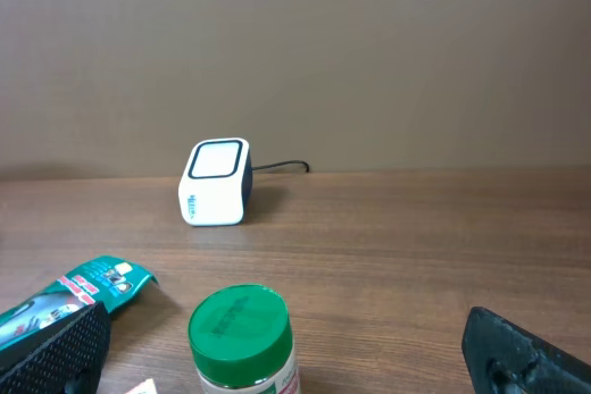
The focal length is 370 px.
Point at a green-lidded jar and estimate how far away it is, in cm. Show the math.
Position in the image: (240, 330)
Opposite edges: (192, 349), (293, 335)
Span in the image = √((293 - 192)² + (349 - 335)²) = 102 px
Actual span ≈ 6.1 cm
Depth = focal length × actual span / span in the image = 370 × 6.1 / 102 = 22.1 cm
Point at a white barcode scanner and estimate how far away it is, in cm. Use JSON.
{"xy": [215, 185], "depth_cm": 49.7}
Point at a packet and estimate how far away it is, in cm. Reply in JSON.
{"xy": [106, 281], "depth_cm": 36.9}
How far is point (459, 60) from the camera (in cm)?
51.6
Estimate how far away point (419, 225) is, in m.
0.459
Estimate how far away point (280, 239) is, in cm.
46.8
